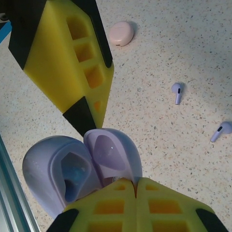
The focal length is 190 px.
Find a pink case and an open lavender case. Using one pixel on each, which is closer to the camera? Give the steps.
Pink case: at (121, 33), depth ≈ 34.3 cm
Open lavender case: at (61, 174), depth ≈ 8.5 cm
Comparison: 8.5 < 34.3
Answer: open lavender case
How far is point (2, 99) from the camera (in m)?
0.458
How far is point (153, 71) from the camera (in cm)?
31.7
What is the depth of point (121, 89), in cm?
33.1
